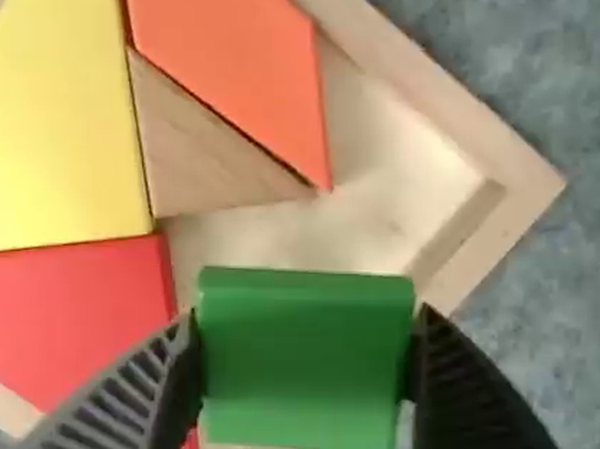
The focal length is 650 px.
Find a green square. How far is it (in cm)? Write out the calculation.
Location: (303, 379)
Endpoints: (202, 355), (404, 367)
Span in the image = sqrt((404 - 202)**2 + (367 - 355)**2) = 202 px
Physical span ~ 3.4 cm
Distance from the camera = focal length * physical span / span in the image = 650 * 3.4 / 202 = 10.9 cm
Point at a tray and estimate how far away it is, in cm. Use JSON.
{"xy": [526, 180], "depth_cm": 13.3}
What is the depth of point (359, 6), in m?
0.123
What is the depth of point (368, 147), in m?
0.136
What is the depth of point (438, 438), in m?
0.090
